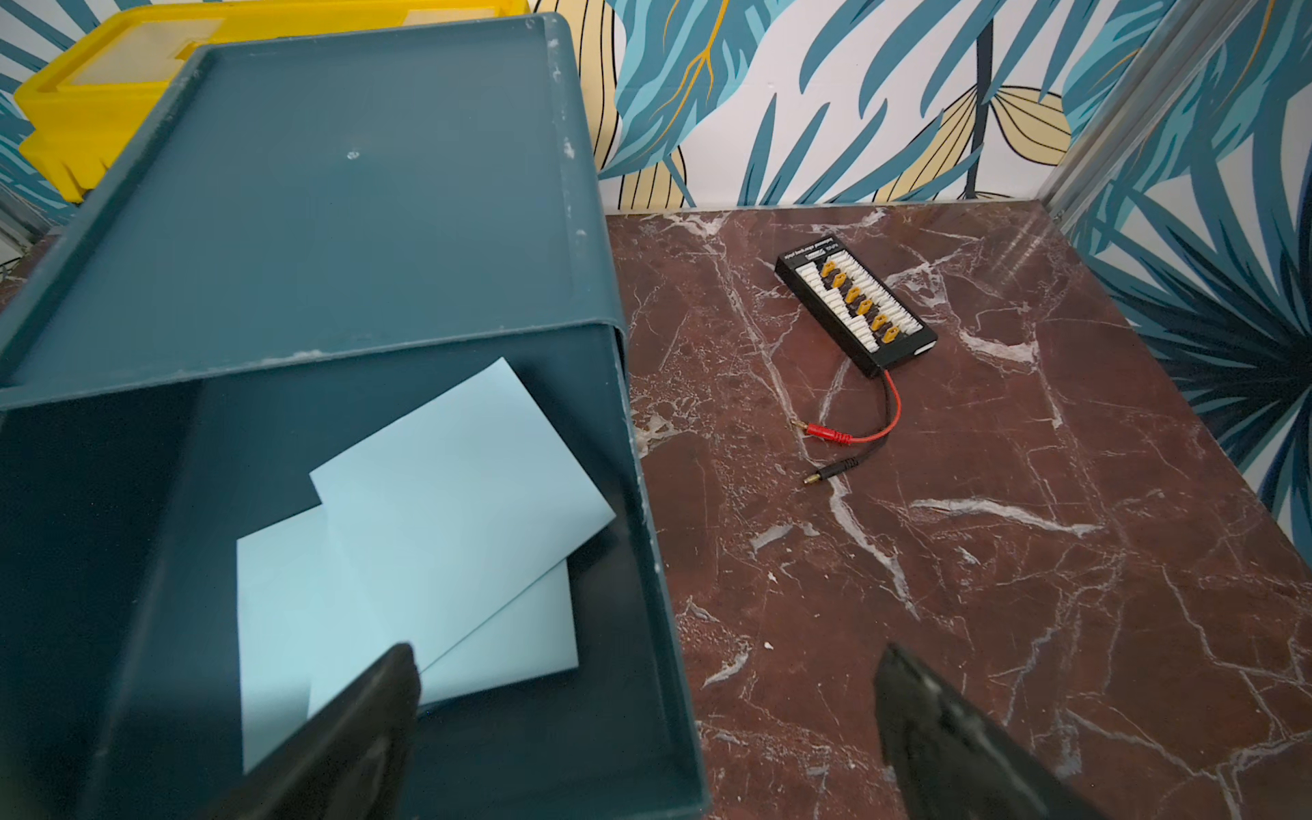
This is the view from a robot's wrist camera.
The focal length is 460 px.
[request] I need the blue sticky note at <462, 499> at the black connector board at <877, 329>. Do I move it left or right in the picture?
A: right
B: left
[reply] A
[request] To reach the black connector board at <877, 329>, which is stationary, would the blue sticky note move closer to the camera or farther from the camera?
A: closer
B: farther
[reply] B
[request] In the displayed image, does the black connector board at <877, 329> lie down or up relative to the blue sticky note?
A: up
B: down
[reply] A
